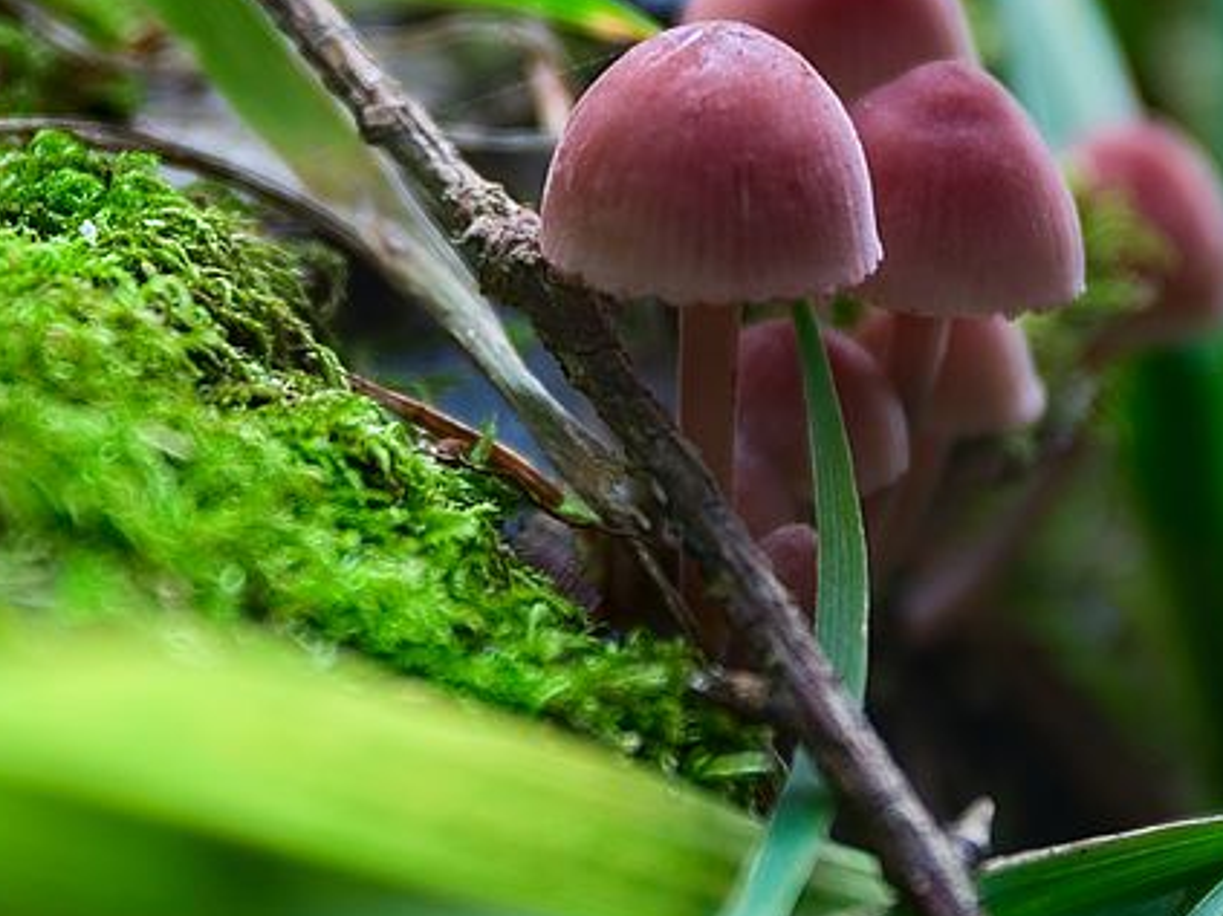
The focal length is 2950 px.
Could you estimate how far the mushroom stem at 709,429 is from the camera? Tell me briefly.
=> Maybe 15.1 cm.
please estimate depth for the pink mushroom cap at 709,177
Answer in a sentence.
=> The pink mushroom cap at 709,177 sits about 13.8 cm away.
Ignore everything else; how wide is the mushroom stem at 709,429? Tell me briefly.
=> About 0.3 cm across.
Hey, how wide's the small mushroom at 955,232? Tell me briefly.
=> Just about 1.0 cm.
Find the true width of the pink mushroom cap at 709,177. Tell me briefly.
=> Just about 1.5 cm.
